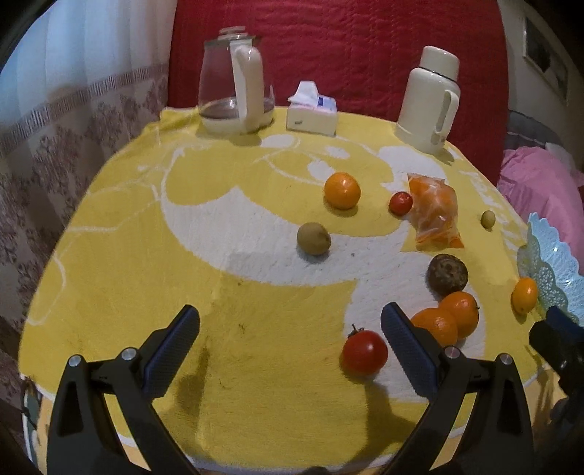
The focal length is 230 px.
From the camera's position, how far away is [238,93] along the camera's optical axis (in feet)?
0.954

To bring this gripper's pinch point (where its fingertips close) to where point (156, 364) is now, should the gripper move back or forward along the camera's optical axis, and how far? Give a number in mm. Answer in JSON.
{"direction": "back", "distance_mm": 67}

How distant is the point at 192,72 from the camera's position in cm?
69.0

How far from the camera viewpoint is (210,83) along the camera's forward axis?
306 millimetres

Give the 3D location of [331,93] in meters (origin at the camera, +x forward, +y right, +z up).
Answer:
(0.750, 0.167, 0.592)

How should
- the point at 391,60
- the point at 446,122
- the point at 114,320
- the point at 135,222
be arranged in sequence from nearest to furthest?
the point at 114,320 → the point at 135,222 → the point at 446,122 → the point at 391,60

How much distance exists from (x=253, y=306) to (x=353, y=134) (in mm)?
386

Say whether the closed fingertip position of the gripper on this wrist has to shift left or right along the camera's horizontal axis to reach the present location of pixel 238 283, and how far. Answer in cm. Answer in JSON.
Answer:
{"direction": "left", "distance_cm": 4.0}

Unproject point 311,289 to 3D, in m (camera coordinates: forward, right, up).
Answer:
(0.171, 0.017, -0.037)

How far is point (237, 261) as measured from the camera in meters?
0.184

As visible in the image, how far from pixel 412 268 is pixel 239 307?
0.157 m

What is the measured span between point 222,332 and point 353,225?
6.22 inches

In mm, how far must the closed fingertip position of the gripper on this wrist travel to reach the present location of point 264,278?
48

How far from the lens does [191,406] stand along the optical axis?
0.101 metres

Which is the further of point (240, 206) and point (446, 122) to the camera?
point (446, 122)

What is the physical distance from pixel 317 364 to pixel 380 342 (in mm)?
43

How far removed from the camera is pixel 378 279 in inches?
7.05

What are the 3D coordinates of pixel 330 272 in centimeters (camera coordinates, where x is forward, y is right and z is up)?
(18.2, 3.4, -2.6)

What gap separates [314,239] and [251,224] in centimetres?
6.8

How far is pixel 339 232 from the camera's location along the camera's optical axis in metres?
0.214

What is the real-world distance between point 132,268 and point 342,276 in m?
0.187

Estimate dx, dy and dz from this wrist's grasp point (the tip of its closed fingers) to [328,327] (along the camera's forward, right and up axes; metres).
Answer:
(0.019, 0.028, -0.026)

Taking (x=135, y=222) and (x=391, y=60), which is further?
(x=391, y=60)

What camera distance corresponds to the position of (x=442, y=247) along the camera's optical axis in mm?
208

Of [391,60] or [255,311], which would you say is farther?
[391,60]

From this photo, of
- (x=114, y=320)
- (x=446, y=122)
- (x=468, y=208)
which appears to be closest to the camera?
(x=114, y=320)

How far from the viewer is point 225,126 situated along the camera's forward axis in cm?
35.0
